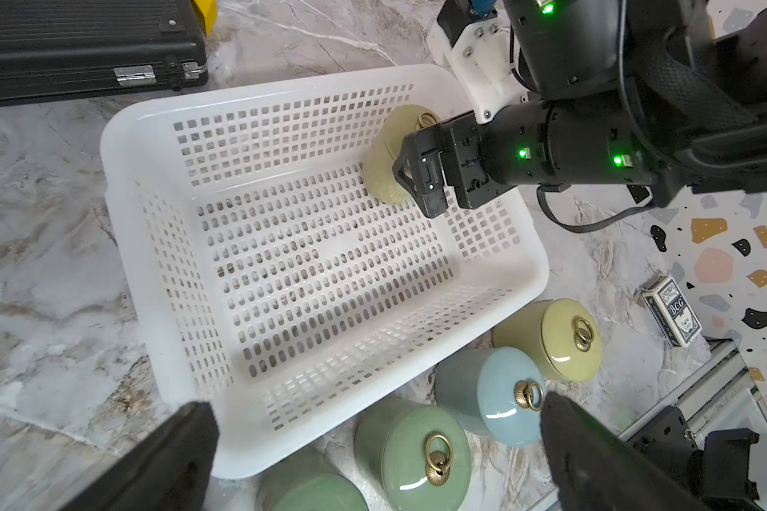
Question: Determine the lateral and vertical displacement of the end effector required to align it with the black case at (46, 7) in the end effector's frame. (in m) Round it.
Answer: Left by 0.30 m, up by 0.11 m

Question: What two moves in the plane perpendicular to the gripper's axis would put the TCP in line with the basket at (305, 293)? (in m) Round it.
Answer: Left by 0.08 m, down by 0.14 m

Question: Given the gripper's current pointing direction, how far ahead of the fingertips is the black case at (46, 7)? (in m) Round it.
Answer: Around 0.29 m

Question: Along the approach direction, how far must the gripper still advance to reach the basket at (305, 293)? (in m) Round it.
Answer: Around 0.23 m

